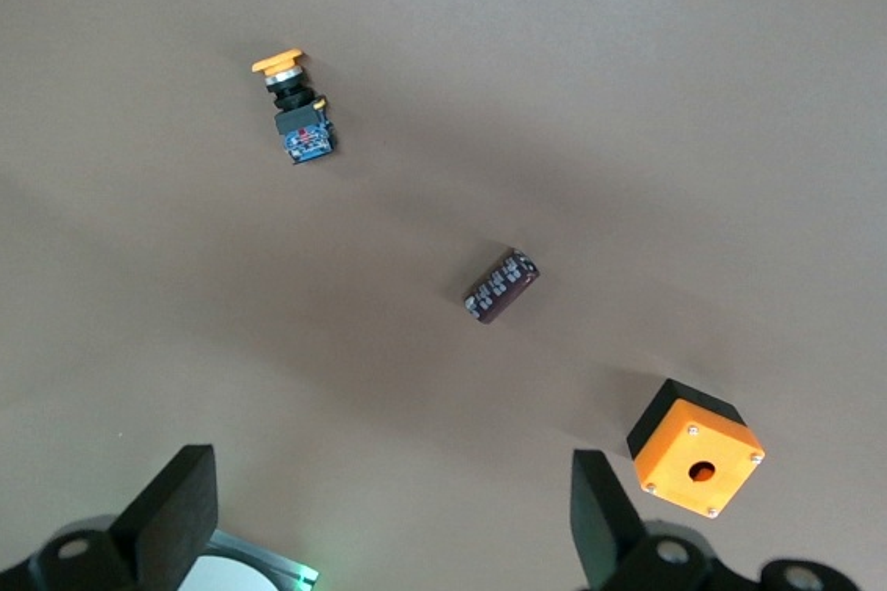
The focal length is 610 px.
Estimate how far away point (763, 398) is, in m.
0.540
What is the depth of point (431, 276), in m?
0.521
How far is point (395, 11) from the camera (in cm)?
44.9
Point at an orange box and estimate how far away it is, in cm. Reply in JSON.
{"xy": [695, 452], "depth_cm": 48.9}
